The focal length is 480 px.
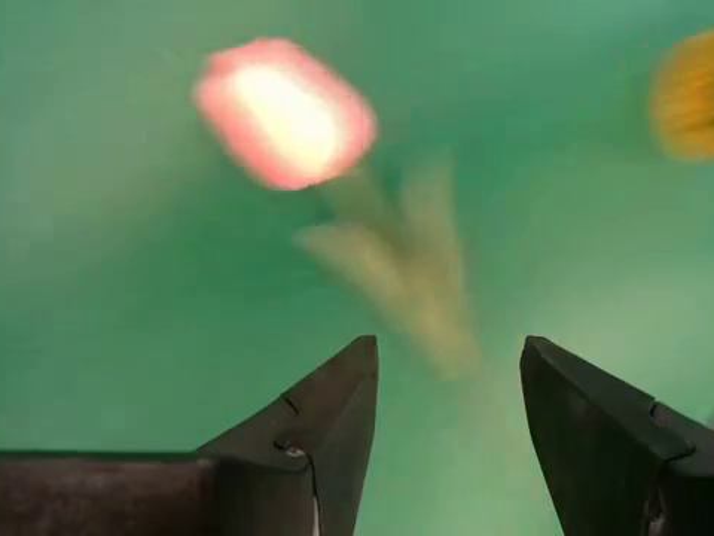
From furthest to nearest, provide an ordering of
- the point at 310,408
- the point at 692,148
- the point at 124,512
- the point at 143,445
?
1. the point at 692,148
2. the point at 143,445
3. the point at 310,408
4. the point at 124,512

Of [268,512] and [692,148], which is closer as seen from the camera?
[268,512]

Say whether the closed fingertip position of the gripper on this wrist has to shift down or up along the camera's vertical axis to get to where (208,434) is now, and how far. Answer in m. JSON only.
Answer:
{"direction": "down", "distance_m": 0.049}

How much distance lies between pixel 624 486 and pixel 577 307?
203mm

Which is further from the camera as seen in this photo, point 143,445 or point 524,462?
point 524,462

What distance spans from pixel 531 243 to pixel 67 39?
7.91 inches

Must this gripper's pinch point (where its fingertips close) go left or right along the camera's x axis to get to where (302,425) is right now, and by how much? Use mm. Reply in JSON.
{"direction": "left", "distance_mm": 25}

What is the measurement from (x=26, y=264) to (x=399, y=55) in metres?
0.16

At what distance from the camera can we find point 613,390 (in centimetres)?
7.2

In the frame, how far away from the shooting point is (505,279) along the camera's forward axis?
229 mm

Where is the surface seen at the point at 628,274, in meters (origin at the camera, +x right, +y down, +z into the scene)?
(0.147, 0.004, 0.250)

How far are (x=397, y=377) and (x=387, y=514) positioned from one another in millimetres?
72

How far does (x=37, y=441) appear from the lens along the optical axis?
18.8 centimetres

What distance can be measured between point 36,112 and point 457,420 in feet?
0.70

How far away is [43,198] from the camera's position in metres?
0.17

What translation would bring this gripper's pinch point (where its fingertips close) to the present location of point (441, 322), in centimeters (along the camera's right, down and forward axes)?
(2.2, 0.6, 11.8)

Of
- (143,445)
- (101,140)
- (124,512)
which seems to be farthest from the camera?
(143,445)

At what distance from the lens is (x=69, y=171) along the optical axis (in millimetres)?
172

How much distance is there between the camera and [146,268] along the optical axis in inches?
7.28

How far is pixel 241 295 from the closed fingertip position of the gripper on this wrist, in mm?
110

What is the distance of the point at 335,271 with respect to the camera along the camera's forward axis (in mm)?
205

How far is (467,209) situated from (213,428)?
14.5 centimetres

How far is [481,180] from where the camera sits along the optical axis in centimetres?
21.6

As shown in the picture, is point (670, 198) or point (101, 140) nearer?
point (101, 140)

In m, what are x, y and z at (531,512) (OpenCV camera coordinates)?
(0.099, 0.138, 0.263)

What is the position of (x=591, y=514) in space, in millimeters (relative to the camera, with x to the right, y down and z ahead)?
(34, 36, 67)

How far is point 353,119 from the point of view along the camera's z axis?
195 millimetres
